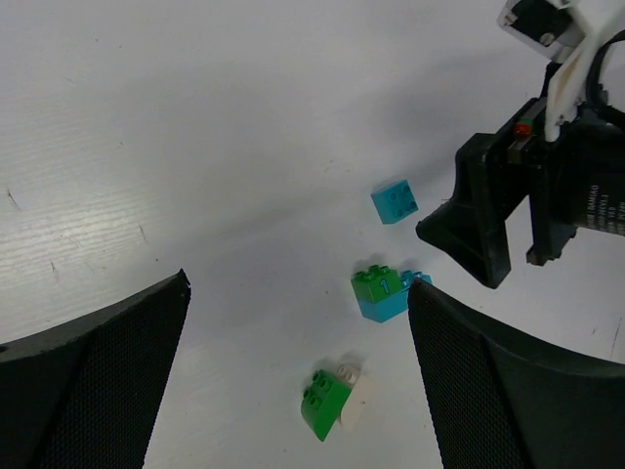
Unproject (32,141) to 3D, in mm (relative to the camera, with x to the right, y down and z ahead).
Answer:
(-194, -67, 263)

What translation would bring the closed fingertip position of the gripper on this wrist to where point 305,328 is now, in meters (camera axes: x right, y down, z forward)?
(0.001, 0.064, 0.189)

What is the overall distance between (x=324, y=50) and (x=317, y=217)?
15.2 centimetres

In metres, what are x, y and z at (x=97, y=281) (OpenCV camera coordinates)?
(-0.157, 0.033, 0.278)

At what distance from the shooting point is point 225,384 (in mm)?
312

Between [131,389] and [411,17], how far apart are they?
409 mm

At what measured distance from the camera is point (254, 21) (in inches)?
12.63

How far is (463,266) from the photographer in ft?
0.870

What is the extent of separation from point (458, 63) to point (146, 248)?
1.179 feet

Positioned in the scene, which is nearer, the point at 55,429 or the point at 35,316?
the point at 55,429

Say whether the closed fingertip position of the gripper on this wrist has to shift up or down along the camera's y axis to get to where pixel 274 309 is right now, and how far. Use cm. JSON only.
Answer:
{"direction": "down", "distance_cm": 4.4}

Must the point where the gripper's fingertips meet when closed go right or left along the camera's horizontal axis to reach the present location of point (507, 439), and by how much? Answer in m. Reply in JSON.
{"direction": "right", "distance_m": 0.044}

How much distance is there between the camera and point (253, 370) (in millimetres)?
321

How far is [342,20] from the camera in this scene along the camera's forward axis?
1.152 ft

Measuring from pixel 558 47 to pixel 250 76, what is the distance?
225mm

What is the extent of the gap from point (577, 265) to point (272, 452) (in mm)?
421

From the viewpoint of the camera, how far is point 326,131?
0.346 meters

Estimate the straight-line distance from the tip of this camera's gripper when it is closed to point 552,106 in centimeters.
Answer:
15.3

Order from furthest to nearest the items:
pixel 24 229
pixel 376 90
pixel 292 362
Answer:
pixel 376 90, pixel 292 362, pixel 24 229

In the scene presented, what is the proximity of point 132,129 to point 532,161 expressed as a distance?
26.8 centimetres

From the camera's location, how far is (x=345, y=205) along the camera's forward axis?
352mm

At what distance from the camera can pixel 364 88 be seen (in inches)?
14.18

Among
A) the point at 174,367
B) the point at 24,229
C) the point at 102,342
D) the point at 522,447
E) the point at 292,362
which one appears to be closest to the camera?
the point at 522,447

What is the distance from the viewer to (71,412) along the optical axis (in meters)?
0.079

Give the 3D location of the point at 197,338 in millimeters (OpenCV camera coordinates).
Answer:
(-91, 81, 304)

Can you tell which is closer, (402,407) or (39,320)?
(39,320)
